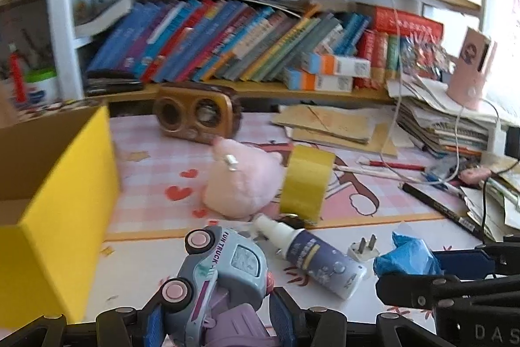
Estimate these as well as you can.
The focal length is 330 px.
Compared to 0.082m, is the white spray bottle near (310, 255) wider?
no
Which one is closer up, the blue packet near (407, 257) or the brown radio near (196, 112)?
Should be the blue packet.
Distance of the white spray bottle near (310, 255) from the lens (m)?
It's roughly 0.276m from the lens.
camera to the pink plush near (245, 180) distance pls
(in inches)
12.7in from the camera.
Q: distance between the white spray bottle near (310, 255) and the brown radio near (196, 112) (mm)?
It's about 304mm.
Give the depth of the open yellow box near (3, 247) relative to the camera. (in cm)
About 17.4cm.
